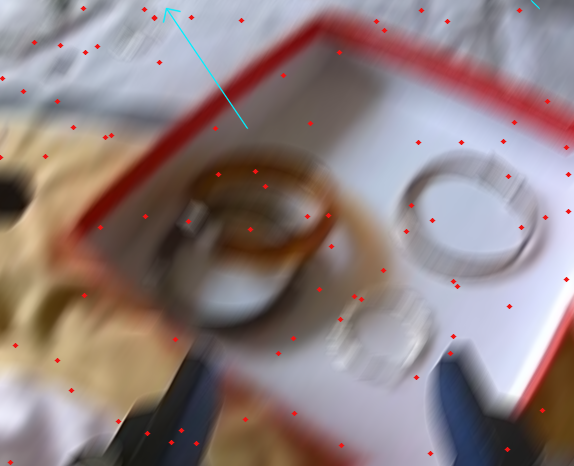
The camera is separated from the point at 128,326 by 0.225 m.
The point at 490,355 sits 0.209 m from the camera.
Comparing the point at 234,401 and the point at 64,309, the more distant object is the point at 64,309.
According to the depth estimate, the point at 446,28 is 0.339 m from the camera.
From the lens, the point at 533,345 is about 0.209 m away.
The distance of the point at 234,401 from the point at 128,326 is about 0.062 m.
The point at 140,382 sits 0.208 m from the camera.
